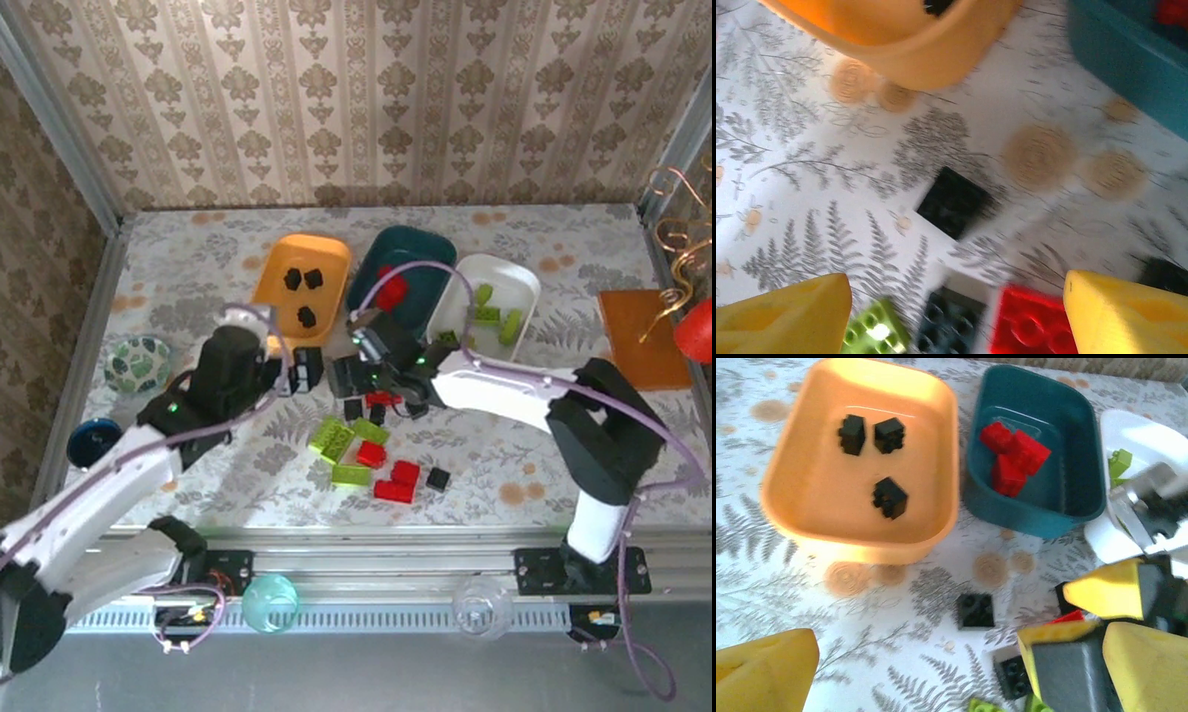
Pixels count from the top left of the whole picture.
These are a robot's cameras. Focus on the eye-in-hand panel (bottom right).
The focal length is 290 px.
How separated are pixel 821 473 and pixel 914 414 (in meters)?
0.148

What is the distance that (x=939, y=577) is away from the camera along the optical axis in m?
0.296

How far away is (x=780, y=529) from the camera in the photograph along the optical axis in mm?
215

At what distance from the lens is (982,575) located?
0.309 m

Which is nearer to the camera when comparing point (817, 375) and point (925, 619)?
point (925, 619)

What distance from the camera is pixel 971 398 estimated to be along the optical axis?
45.3cm

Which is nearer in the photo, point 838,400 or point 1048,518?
point 1048,518

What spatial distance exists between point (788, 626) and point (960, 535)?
0.610ft

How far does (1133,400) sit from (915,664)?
0.637 meters

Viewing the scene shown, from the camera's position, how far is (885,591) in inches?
10.88

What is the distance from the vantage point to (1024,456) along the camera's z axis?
33.2cm

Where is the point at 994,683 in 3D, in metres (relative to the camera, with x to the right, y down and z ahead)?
(0.036, 0.135, 0.259)

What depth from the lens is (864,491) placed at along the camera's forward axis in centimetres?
31.9

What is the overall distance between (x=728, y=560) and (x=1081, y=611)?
13.79 inches

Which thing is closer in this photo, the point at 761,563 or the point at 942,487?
the point at 761,563

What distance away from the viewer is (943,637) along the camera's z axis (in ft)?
0.881

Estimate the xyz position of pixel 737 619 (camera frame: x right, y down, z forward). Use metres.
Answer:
(-0.181, 0.069, 0.237)
